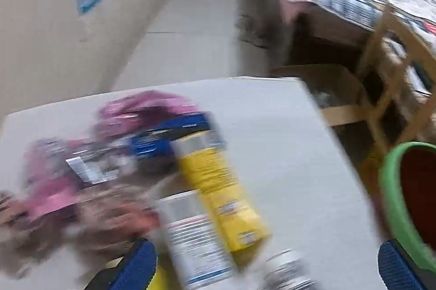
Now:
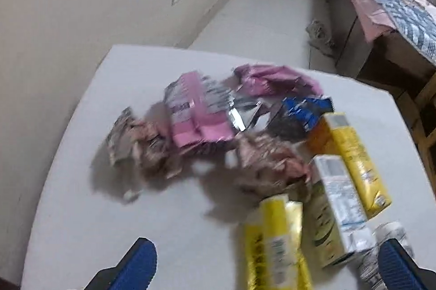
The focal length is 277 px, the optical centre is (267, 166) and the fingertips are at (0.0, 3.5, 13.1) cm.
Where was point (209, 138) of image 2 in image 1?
[56, 206]
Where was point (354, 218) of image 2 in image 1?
[210, 267]
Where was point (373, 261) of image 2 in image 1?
out of view
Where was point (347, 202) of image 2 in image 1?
[201, 250]
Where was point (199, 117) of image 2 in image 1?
[47, 185]
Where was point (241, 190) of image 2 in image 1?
[97, 253]
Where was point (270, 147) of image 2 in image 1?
[111, 202]
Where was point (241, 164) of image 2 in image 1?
[84, 229]
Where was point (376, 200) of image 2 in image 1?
[242, 238]
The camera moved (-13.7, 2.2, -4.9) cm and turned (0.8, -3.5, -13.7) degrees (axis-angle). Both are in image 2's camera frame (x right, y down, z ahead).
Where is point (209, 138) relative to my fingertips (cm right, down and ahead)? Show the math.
Match in image 1: (56, 206)
Lens distortion: too large to triangulate
Depth by eye ≈ 26.5 cm
Right of the camera ≈ -5.7 cm
Down from the camera ≈ -2.8 cm
From the fingertips = (right, down, depth) − fingertips = (-5.7, -2.8, 26.5) − (0.0, 3.5, 13.1) = (-5.7, -6.3, 13.4) cm
Is that point where the fingertips would close? no
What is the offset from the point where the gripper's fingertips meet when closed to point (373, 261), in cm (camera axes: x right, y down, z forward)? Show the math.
Match in image 1: out of view, so can't triangulate
Depth by eye ≈ 27.2 cm
Right of the camera ≈ 11.4 cm
Down from the camera ≈ 10.3 cm
From the fingertips = (right, down, depth) − fingertips = (11.4, 10.3, 27.2) − (0.0, 3.5, 13.1) = (11.4, 6.8, 14.1) cm
Is that point where the fingertips would close? no
